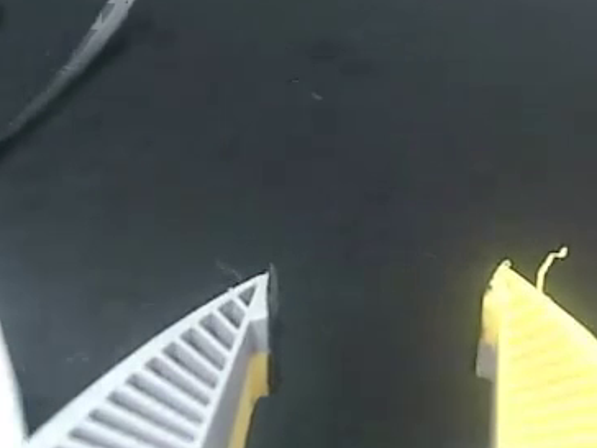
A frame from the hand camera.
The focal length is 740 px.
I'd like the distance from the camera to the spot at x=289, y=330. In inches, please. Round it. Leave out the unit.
9
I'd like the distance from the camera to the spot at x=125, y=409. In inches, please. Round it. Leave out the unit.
4
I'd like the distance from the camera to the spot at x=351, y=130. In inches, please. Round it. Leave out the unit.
11
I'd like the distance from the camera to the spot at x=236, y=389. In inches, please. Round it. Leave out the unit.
4
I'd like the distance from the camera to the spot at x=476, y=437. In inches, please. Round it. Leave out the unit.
8
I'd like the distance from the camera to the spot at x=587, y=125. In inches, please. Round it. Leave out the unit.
11
